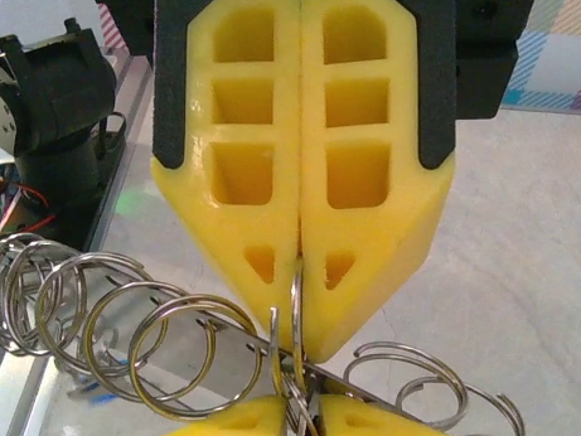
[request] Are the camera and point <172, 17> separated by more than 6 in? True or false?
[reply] False
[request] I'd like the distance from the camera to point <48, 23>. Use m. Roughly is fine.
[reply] Maybe 0.34 m.
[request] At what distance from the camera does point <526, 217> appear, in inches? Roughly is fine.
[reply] That's 19 in.
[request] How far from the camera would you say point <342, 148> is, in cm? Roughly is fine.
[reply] I'd say 8 cm.
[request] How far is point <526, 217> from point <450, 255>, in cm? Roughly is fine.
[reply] Roughly 11 cm.
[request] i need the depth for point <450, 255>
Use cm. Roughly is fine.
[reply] It's 44 cm away.
